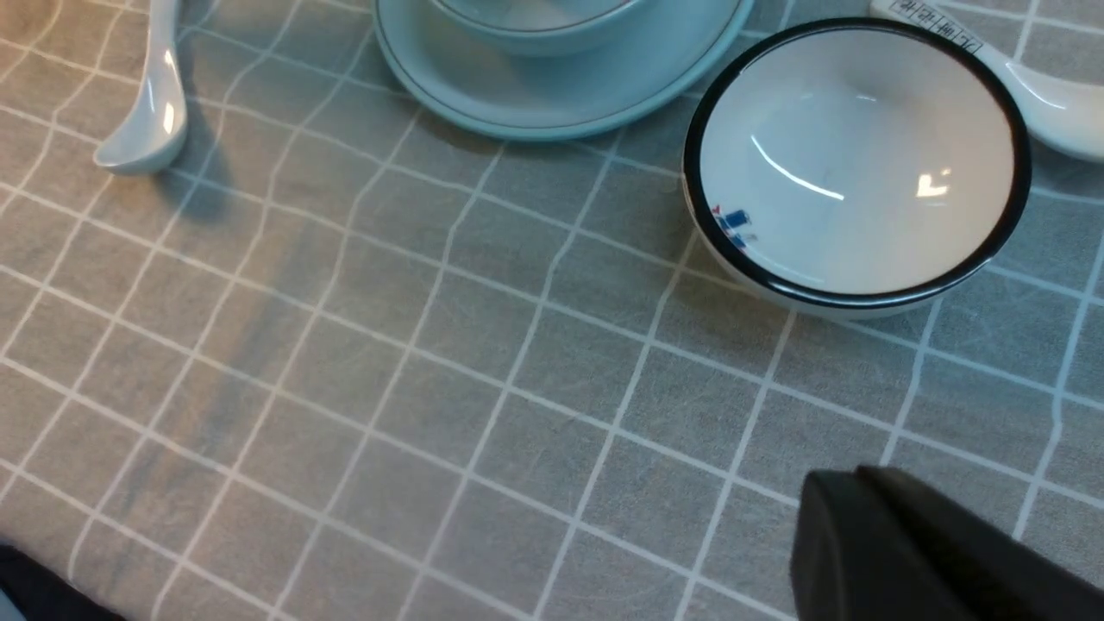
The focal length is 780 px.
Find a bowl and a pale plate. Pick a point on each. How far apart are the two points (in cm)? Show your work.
Bowl: pixel (856, 156), depth: about 30.1 cm
Pale plate: pixel (511, 97), depth: about 35.6 cm
Gap across the image: about 14.2 cm
Depth gap = 35.6 - 30.1 = 5.5 cm
Straight-line distance = sqrt(gap across the image^2 + depth gap^2) = sqrt(14.2^2 + 5.5^2) = 15.2 cm
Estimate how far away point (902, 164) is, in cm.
29.5
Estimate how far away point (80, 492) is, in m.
0.35
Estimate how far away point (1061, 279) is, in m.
0.30
